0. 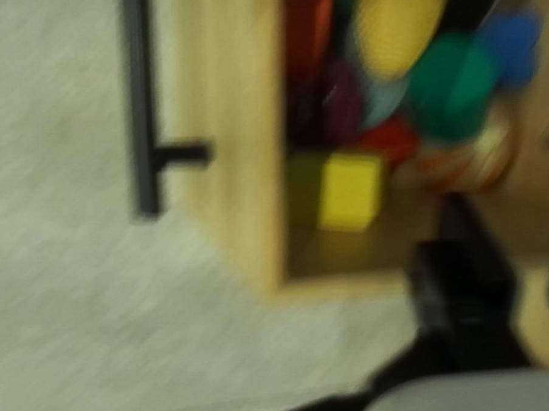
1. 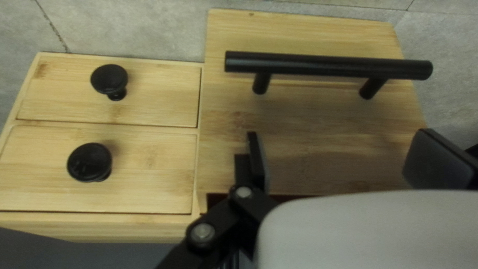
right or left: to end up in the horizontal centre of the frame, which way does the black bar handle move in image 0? Right.
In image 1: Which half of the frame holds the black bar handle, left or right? Right.
